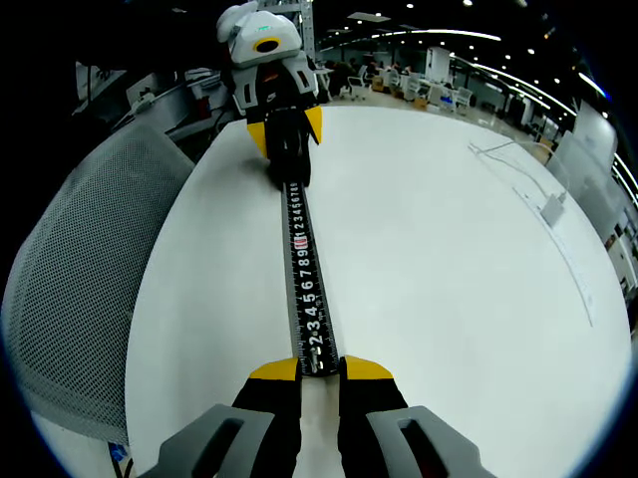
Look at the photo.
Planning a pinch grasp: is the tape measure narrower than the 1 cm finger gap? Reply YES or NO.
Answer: NO.
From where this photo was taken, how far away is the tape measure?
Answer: 11.7 cm.
